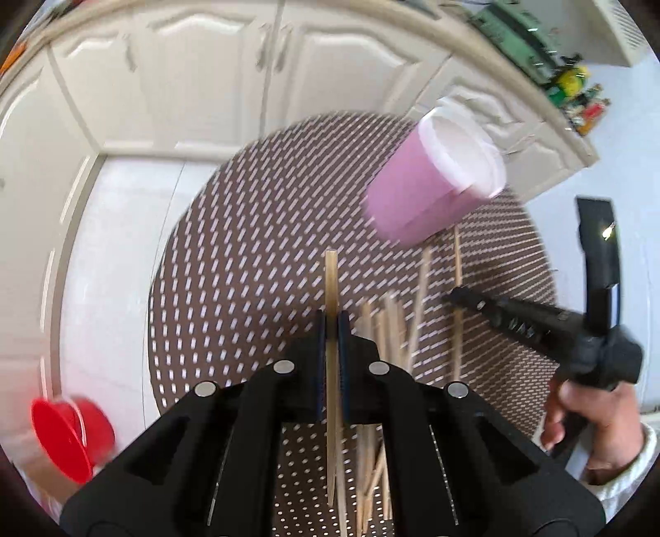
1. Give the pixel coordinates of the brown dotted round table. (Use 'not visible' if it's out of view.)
<248, 248>
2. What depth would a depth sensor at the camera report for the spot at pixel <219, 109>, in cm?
64.0
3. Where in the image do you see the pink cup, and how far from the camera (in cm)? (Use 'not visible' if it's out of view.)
<433, 186>, 16.2 centimetres
